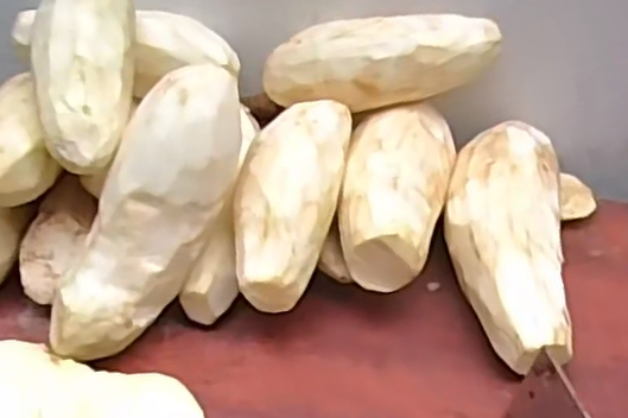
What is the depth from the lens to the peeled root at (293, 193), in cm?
51.0
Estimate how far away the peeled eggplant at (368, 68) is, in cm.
56.3
